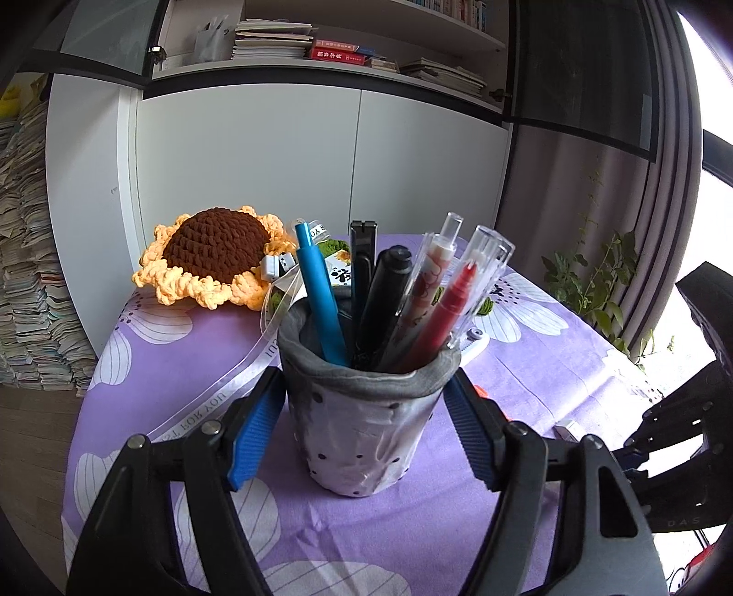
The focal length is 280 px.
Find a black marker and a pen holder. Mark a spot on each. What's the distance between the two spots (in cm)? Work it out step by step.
Black marker: at (393, 272), depth ~ 9.0 cm
Pen holder: at (360, 423), depth ~ 8.9 cm
Offset in the image plane ~ 5.2 cm
Depth offset = 9.0 - 8.9 = 0.1 cm
Total distance = sqrt(offset in the image plane**2 + depth offset**2) = sqrt(5.2**2 + 0.1**2) = 5.2 cm
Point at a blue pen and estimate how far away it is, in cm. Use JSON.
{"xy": [324, 309], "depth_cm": 11.5}
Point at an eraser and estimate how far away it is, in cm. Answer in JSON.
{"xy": [268, 266], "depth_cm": 25.8}
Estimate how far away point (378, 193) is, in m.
0.683
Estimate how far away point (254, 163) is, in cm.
52.6
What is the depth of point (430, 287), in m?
0.097
